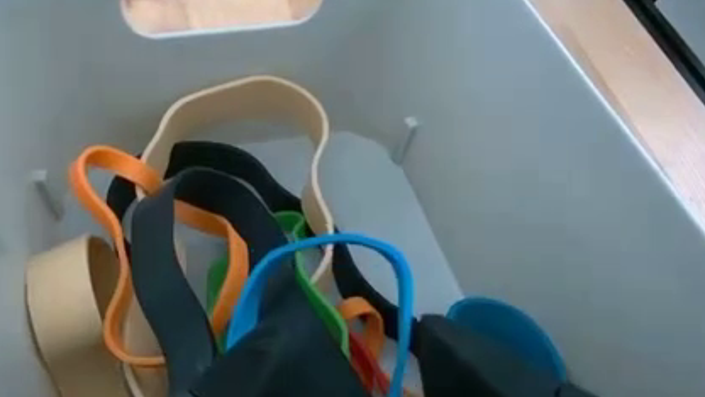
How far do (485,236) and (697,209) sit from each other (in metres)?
0.109

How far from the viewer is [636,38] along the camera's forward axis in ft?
0.966

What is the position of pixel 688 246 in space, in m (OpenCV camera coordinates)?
(0.072, 0.011, 0.124)

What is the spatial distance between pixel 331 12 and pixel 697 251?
120 mm

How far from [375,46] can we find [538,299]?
0.099 meters

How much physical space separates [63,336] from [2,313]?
0.069ft

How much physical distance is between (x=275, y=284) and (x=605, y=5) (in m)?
0.265

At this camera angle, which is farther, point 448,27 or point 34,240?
point 448,27

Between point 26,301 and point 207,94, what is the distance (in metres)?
0.080

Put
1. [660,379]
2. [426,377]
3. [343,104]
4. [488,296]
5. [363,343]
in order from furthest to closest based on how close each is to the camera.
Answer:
[343,104], [488,296], [363,343], [660,379], [426,377]

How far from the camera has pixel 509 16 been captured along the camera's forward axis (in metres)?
0.162

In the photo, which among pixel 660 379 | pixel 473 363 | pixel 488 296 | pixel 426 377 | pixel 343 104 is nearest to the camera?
pixel 473 363

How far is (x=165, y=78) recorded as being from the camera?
0.549 ft

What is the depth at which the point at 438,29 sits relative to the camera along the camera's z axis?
18.4 centimetres

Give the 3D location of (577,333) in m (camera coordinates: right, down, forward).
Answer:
(0.059, 0.036, 0.149)

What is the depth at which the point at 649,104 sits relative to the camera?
0.868 feet

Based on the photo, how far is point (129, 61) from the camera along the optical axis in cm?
15.8

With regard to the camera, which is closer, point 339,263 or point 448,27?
point 339,263

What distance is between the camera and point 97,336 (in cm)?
12.8

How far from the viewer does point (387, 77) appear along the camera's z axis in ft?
0.661

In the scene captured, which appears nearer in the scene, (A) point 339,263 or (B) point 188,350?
(B) point 188,350

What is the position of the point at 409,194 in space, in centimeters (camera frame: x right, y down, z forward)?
(2.0, -0.1, 20.4)

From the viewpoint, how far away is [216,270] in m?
0.147
